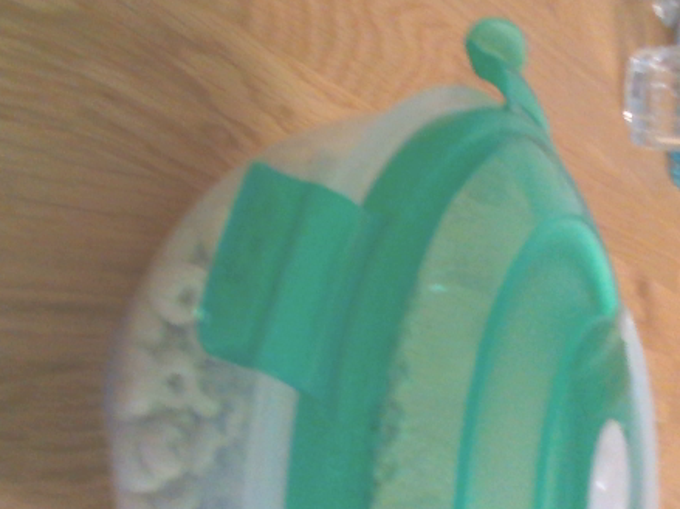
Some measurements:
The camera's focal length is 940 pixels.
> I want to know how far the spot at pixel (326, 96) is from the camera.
About 321 mm from the camera.
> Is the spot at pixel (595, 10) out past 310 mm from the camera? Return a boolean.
true
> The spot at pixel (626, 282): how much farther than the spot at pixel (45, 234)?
My estimate is 431 mm.
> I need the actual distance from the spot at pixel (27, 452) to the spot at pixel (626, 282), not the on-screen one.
Straight line: 508 mm.
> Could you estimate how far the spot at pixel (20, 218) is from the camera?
Approximately 219 mm.
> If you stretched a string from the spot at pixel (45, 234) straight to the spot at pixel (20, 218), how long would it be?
The distance is about 8 mm.
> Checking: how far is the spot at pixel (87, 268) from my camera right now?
Looks like 238 mm.
